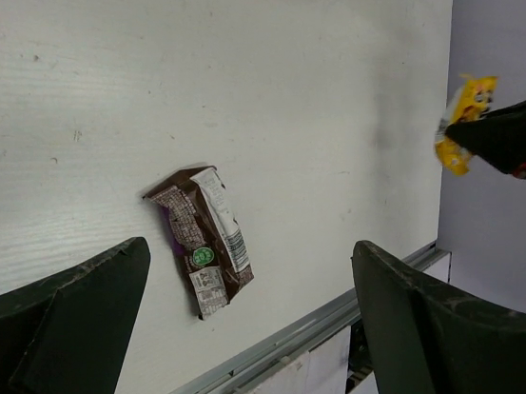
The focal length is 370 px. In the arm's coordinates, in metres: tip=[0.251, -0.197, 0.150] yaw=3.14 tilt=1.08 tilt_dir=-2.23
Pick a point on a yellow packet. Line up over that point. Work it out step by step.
Yellow packet: at (469, 106)
Going straight down, the gripper lands at: (97, 216)
Gap right in the image ≈ 0.362 m
Gap up in the image ≈ 0.097 m
Image right, in the arm's axes = (cos(yaw), sin(yaw)) = (cos(3.14), sin(3.14)) = (-1.000, 0.002)
Image up, in the arm's axes = (-sin(yaw), cos(yaw)) = (-0.002, -1.000)
Move = gap right × image right + gap up × image up = 0.362 × (-1.000, 0.002) + 0.097 × (-0.002, -1.000) = (-0.362, -0.096) m
New position = tip + move = (0.251, -0.197) + (-0.362, -0.096) = (-0.111, -0.293) m
Length of the move = √((-0.362)² + (-0.096)²) = 0.375 m
Lined up before the move (within 0.02 m)? 0.375 ≥ 0.02, so no
